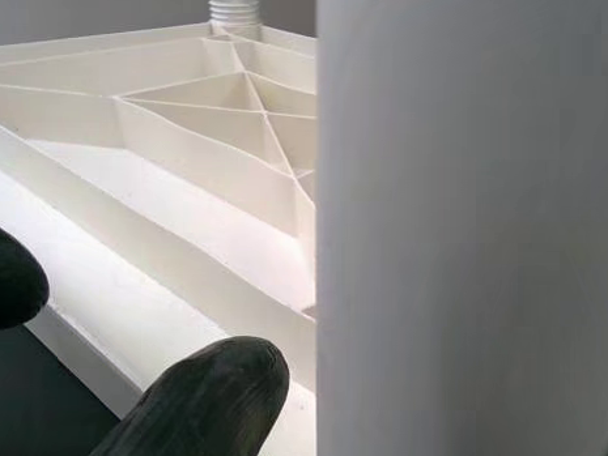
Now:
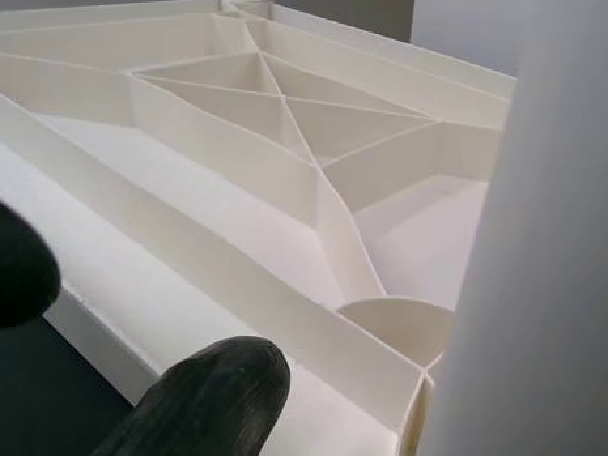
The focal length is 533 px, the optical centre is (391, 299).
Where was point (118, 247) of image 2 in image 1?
[99, 253]
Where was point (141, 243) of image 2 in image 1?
[121, 249]
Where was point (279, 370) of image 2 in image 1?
on the gripper
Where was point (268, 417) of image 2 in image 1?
on the gripper
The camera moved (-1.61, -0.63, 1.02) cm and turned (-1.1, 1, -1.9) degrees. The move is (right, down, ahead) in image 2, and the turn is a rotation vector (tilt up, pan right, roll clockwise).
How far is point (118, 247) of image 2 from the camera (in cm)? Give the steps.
Match in image 1: (99, 253)
Lens distortion: small
With the camera's turn undone = (99, 253) rotated by (1.1, -1, 1.9) degrees = (88, 232)
Parallax in x = 88 - 118 = -30 px
Pixels from centre = 88 - 391 = -303 px
Depth = (focal length * move right - pixels from centre * move ahead) / parallax = (533 * (-1.61) - (-303) * 1.02) / (-30) = (-858.13 - (-309.06)) / (-30) = -549.07 / (-30) = 18.3 cm
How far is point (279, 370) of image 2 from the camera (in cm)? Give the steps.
Match in image 1: it moves with the camera, so can't triangulate
Estimated depth ≈ 9.2 cm
